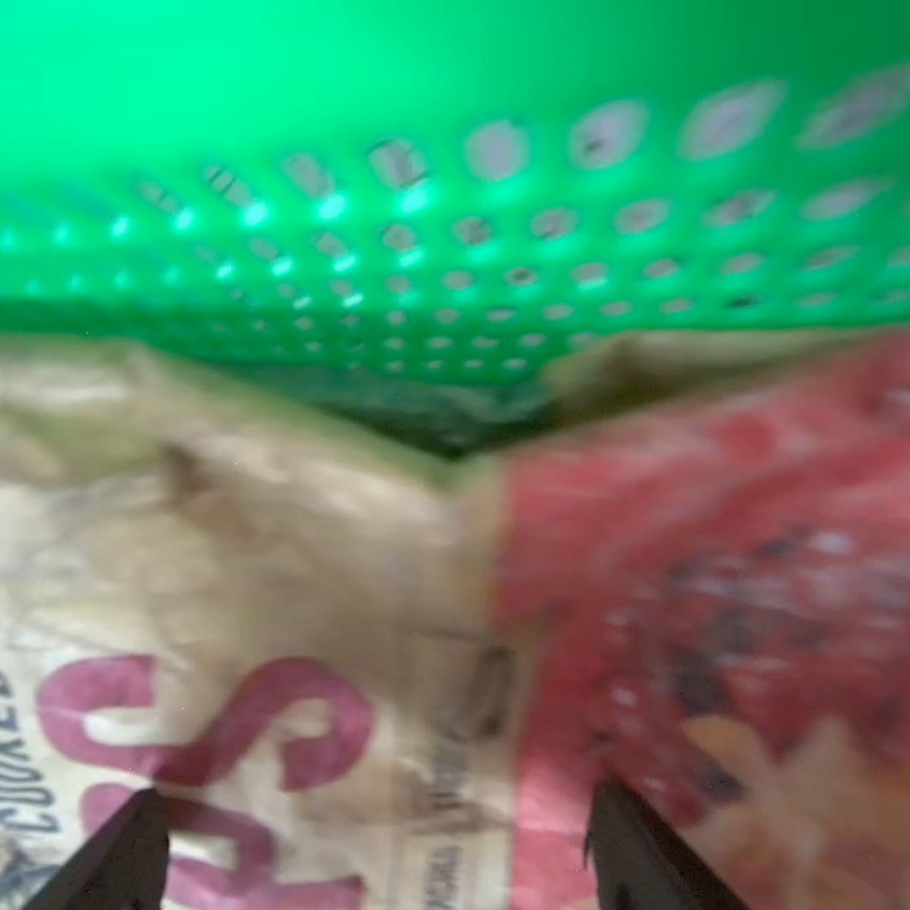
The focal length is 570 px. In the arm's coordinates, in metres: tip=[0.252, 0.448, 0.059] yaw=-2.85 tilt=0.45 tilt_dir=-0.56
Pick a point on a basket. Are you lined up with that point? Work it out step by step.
Basket: pixel (50, 181)
Spot straight below the gripper: (386, 825)
Error right in the picture ≈ -0.028 m
Error up in the picture ≈ 0.086 m
Picture right, in the arm's axes = (cos(yaw), sin(yaw)) = (cos(-2.85), sin(-2.85)) = (-0.958, -0.287)
Picture up, in the arm's axes = (-sin(yaw), cos(yaw)) = (0.287, -0.958)
Move = error right × picture right + error up × picture up = -0.028 × (-0.958, -0.287) + 0.086 × (0.287, -0.958) = (0.052, -0.074) m
New position = tip + move = (0.252, 0.448) + (0.052, -0.074) = (0.304, 0.374) m
Length of the move = √(0.052² + (-0.074)²) = 0.090 m
Lined up (within 0.02 m)? 0.090 ≥ 0.02, so no
